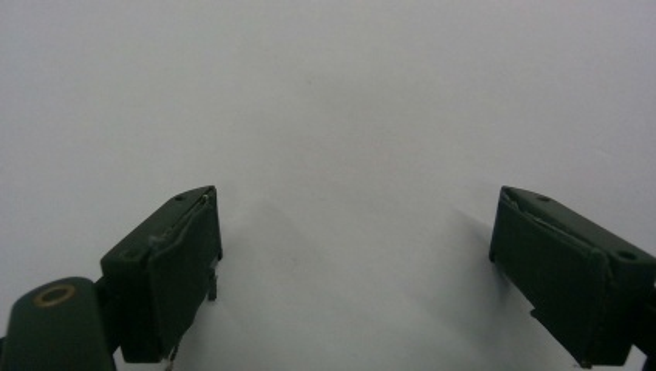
**Question:** farther from camera: point (451, 113) or point (25, 289)?
**Answer:** Point (451, 113).

**Question:** What distance separates point (588, 180) from the camera, in m?
**Answer:** 0.115 m.

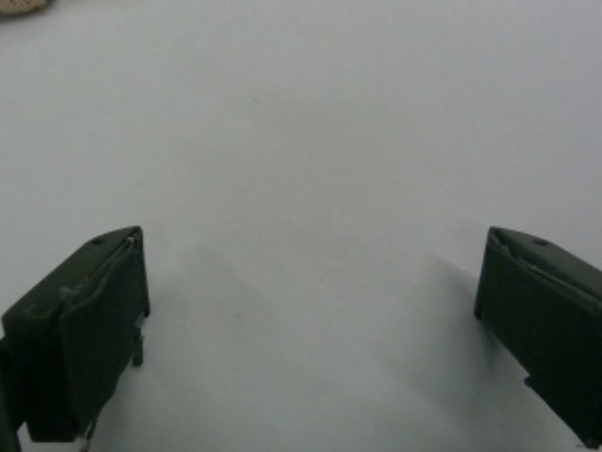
**Question:** farther from camera: point (279, 388) or point (140, 208)?
**Answer:** Point (140, 208).

**Question:** What distance separates point (153, 400) from the camera, in m?
**Answer:** 0.089 m.

